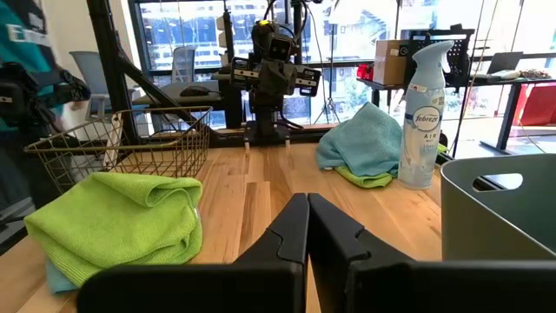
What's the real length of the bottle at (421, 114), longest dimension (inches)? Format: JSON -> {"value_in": 9.4}
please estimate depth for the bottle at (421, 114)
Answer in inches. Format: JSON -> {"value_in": 17.8}
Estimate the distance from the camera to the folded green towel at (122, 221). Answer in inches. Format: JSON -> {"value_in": 13.7}
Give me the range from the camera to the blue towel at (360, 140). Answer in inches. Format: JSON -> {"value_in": 22.3}
